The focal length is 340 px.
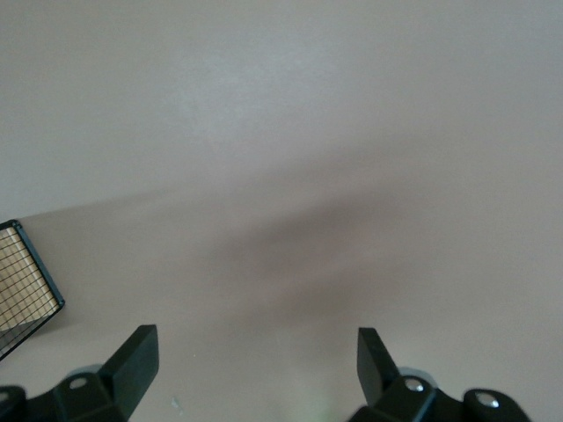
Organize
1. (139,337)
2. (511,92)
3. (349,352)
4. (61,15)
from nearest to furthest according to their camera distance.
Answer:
(139,337) < (61,15) < (511,92) < (349,352)

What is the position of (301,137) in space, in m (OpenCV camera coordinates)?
(0.026, -0.110, 0.501)

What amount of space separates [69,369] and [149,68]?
0.522 meters

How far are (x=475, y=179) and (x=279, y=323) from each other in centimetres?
39.2

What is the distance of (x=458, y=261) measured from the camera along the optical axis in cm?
56.2

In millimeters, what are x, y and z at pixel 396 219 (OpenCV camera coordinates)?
(178, 11, 539)

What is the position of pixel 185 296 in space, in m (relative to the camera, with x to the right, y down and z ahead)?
(-0.162, 0.139, 0.559)

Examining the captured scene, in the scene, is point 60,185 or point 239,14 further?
point 60,185

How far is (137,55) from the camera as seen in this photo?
0.465 m

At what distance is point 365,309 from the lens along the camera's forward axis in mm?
578

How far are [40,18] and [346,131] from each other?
0.442 meters

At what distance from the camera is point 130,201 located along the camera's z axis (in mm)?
516

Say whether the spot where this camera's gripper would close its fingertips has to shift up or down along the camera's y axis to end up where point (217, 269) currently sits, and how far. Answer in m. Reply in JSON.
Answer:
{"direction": "down", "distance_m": 0.032}

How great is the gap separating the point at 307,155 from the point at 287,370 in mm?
380

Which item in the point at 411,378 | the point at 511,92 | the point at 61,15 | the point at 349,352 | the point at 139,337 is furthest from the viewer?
the point at 349,352

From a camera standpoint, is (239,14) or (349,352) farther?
(349,352)

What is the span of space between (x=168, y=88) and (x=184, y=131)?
2.44 inches

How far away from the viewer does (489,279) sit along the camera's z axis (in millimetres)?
572

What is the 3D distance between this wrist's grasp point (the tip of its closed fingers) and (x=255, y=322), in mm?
432

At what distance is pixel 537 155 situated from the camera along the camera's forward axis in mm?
522

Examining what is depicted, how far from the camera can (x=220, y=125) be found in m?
0.492

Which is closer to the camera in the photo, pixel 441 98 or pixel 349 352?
pixel 441 98

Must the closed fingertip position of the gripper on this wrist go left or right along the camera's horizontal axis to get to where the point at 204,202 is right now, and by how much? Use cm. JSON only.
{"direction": "left", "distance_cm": 11.0}

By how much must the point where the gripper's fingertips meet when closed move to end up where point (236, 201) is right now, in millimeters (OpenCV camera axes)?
(-62, -76, 358)

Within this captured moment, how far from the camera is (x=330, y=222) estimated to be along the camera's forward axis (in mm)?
536

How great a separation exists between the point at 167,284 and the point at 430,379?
0.501m

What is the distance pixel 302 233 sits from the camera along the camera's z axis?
0.539 meters
